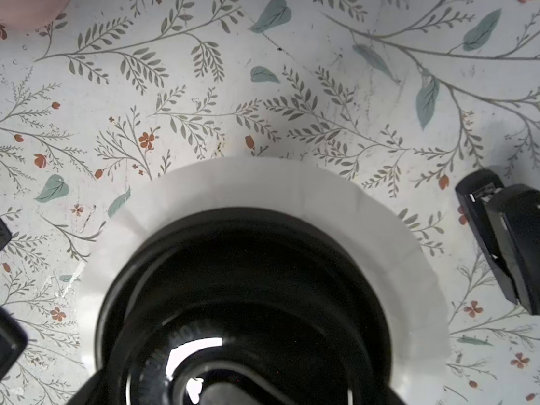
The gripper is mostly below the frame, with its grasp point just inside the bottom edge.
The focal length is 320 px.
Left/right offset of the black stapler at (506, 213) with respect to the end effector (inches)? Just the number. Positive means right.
6.9

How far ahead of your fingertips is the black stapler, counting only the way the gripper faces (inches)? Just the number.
5.0

